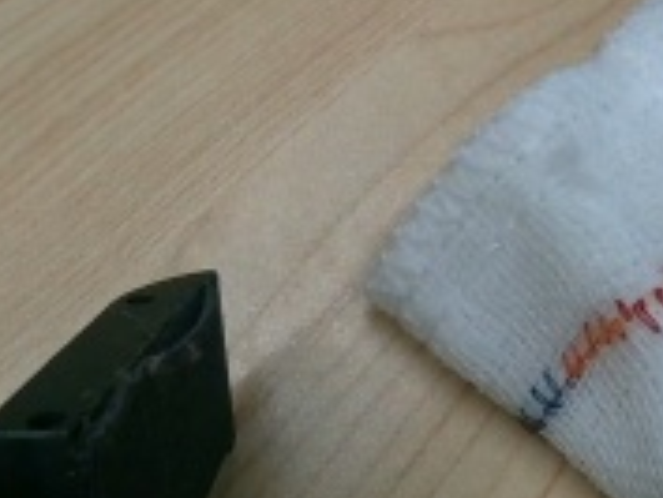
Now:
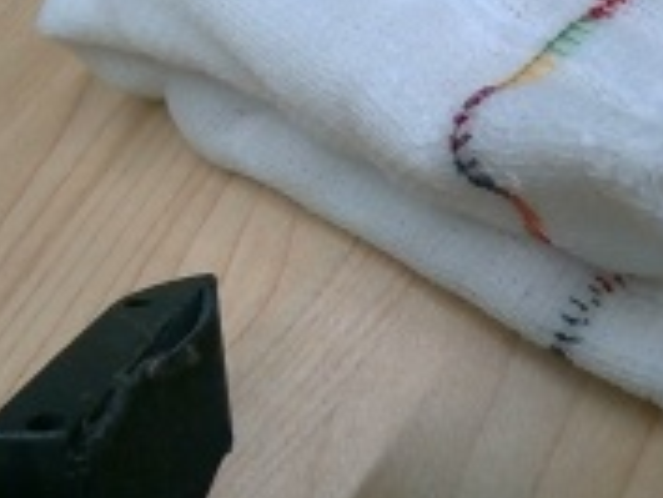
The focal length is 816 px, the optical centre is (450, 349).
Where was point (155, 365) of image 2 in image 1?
on the gripper
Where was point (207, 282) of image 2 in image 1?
on the gripper
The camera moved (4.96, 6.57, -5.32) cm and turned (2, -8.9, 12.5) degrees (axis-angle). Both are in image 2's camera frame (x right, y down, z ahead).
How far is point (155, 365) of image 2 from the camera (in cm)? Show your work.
In image 1: it moves with the camera, so can't triangulate
Depth by eye ≈ 8.2 cm
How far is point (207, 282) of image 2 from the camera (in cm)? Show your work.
In image 1: it moves with the camera, so can't triangulate
Depth by eye ≈ 10.0 cm
